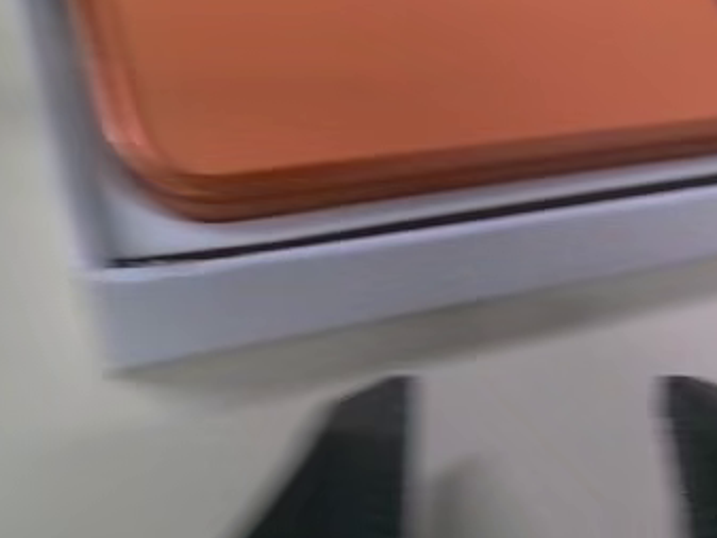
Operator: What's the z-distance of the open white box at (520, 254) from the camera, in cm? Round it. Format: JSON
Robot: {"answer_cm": 13}
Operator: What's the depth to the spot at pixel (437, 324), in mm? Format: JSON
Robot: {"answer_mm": 135}
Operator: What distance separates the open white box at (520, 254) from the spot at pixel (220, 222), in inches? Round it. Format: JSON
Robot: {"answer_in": 2}
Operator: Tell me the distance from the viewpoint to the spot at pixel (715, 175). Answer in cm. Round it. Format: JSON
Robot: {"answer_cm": 15}
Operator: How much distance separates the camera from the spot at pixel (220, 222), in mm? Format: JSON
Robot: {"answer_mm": 116}
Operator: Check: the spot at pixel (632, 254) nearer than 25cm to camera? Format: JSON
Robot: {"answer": true}
